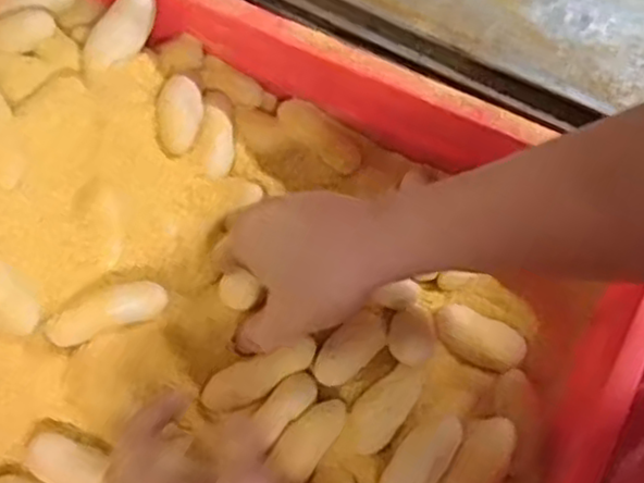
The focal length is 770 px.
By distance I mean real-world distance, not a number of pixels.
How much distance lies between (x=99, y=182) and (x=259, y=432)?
0.634ft

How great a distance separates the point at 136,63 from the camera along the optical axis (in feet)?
1.752

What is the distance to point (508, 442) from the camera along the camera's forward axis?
0.466 metres

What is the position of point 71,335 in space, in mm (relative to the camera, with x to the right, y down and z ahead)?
(-157, 59, 474)

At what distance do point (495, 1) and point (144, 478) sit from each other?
38.0 centimetres

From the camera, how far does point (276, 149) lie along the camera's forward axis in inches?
21.99

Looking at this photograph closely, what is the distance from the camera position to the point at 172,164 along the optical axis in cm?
52.5

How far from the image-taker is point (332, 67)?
50.6 cm

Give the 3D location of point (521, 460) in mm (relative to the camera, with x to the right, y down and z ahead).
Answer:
(128, 141, 497)

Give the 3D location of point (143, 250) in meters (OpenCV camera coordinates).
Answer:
(-0.119, 0.006, 0.506)

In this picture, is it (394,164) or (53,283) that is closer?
(53,283)

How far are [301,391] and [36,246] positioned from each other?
7.51 inches

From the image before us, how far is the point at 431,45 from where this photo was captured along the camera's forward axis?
517mm

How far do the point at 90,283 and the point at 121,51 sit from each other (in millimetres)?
166

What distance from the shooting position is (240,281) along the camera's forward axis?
496 millimetres

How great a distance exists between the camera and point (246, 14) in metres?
0.509

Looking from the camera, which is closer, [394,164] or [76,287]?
[76,287]

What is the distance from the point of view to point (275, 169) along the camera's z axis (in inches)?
22.05

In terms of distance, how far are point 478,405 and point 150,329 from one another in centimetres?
22.1

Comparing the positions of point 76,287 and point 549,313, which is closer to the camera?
point 76,287

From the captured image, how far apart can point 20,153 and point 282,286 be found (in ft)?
0.620
